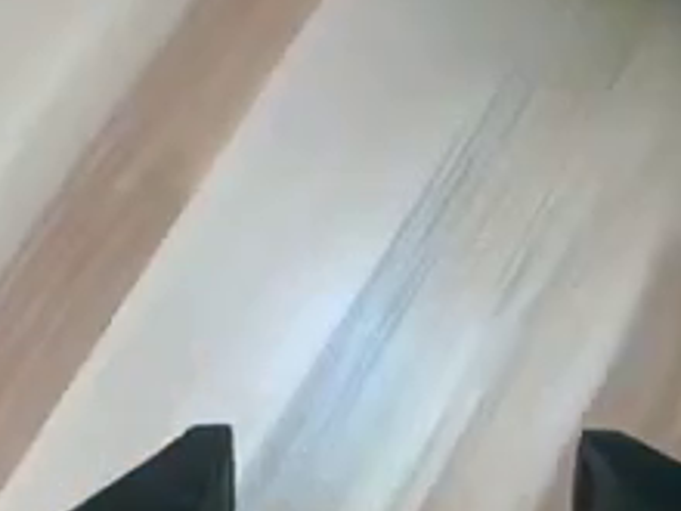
Question: What's the camera's distance to the point at (44,44)?
Answer: 241 millimetres.

Question: How far back from the lens is the point at (7,478)?
Answer: 216 millimetres.

Question: From where this photo was taken, how far away is the point at (153,193)?
Answer: 227 millimetres.

